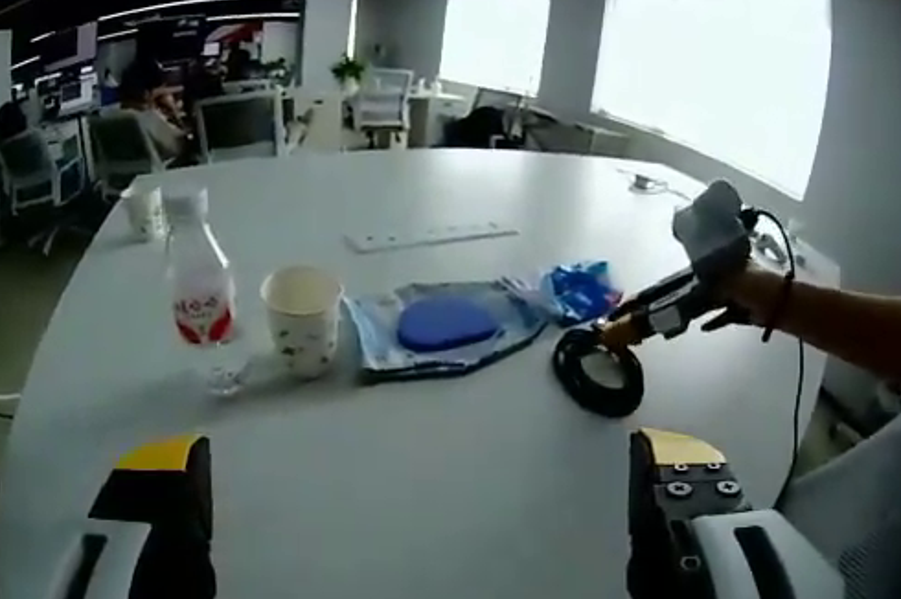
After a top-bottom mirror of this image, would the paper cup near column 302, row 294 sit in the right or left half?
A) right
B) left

B

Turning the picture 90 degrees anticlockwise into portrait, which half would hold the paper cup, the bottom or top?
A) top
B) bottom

B

